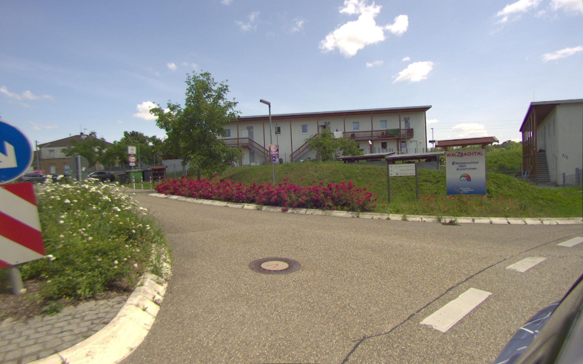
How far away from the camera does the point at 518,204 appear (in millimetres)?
10364

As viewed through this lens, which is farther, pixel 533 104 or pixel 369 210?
pixel 533 104

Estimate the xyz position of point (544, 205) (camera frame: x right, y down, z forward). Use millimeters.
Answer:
(9951, 1017, 11684)

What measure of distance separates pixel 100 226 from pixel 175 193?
12220mm

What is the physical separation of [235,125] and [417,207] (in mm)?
34610

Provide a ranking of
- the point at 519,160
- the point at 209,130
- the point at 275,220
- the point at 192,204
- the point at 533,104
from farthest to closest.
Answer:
1. the point at 519,160
2. the point at 533,104
3. the point at 209,130
4. the point at 192,204
5. the point at 275,220

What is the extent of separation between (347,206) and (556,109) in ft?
87.7

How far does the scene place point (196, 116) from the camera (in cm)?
1879

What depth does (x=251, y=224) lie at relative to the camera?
27.9 ft

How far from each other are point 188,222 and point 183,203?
536 cm

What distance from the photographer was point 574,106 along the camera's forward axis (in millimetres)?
23071

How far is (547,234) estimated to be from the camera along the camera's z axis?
7616 millimetres

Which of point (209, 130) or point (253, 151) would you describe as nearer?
point (209, 130)

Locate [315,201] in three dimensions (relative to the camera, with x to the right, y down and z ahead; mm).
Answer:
(1054, 871, 11604)

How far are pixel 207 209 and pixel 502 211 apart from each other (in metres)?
10.5

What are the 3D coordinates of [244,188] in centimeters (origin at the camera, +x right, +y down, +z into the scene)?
(-210, 46, 1466)

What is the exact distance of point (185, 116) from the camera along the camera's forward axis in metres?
21.3

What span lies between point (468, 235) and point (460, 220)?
7.47 feet

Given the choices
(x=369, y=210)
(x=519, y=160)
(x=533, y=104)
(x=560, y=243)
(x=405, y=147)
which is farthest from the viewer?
(x=519, y=160)

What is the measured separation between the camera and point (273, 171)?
18051 millimetres

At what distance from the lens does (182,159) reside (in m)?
21.6

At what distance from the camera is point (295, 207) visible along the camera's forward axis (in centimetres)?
1178

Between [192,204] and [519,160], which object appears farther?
[519,160]
